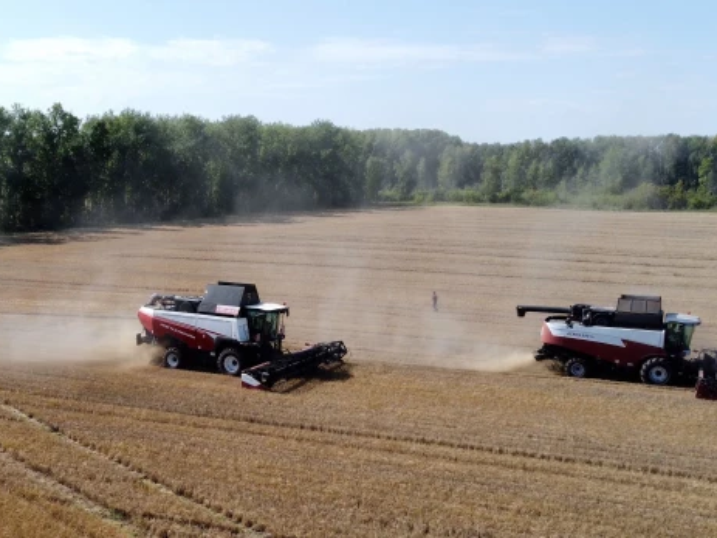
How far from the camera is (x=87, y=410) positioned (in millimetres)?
19710

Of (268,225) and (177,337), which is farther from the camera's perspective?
(268,225)

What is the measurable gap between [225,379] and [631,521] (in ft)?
41.7

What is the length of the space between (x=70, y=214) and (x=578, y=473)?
212 feet

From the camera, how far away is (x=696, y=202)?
7790cm

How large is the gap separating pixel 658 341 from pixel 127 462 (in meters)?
14.7

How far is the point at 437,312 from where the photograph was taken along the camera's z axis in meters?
34.9

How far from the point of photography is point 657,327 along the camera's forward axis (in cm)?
2370

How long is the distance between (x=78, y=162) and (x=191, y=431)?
60327 millimetres

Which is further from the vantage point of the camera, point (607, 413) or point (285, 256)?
point (285, 256)

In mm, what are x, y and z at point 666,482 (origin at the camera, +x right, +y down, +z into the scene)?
(5569, 3862, 15473)

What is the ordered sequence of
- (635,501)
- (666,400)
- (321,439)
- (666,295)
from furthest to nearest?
(666,295)
(666,400)
(321,439)
(635,501)

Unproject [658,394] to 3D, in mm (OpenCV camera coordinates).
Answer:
(7764, 3242, 22131)

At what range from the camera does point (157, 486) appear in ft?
49.0

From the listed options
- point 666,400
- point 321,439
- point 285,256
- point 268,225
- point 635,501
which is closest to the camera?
point 635,501

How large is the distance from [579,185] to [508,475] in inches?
2593

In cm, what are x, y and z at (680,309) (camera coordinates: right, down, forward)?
(1327, 166, 3526)

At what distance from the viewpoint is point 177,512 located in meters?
13.8

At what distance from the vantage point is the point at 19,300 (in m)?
36.7

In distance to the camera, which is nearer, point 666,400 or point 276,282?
point 666,400

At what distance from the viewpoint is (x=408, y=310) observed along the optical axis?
115 feet

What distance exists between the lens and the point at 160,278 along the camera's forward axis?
42.6 meters

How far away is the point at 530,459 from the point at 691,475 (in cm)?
295
